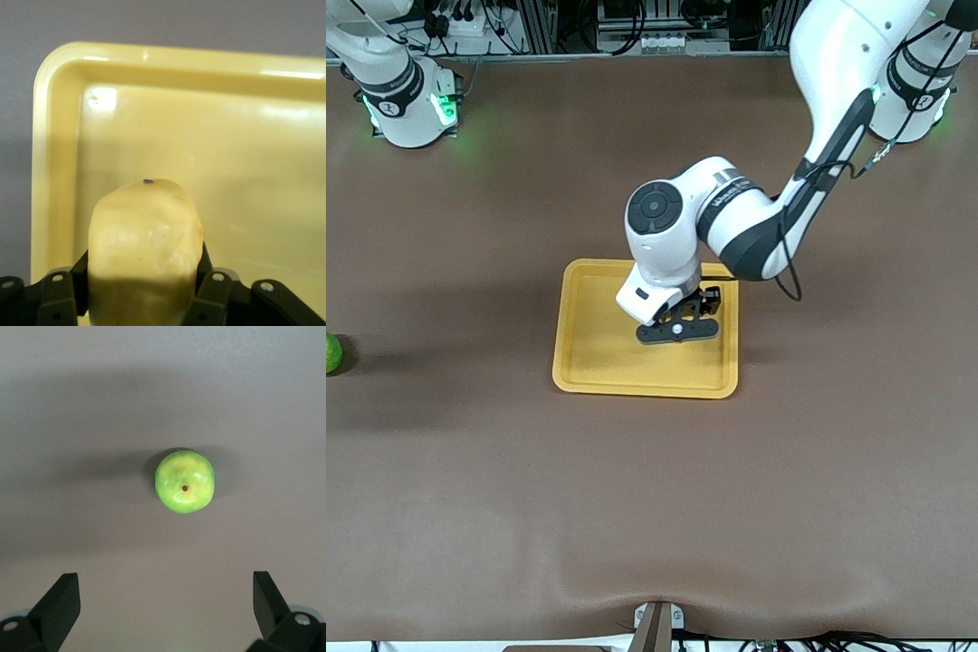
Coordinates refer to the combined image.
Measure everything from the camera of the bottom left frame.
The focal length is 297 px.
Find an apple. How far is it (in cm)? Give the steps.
Position in the image: (184, 482)
Edges: (184, 449), (184, 513)
Apparent size = 513 − 449 = 64 px
True size ≈ 8.2 cm
Distance = focal length × true size ÷ apparent size = 297 × 8.2 ÷ 64 = 38.1 cm
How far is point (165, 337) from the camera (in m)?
0.365
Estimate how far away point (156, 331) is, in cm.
36.2
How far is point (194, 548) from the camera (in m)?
0.481
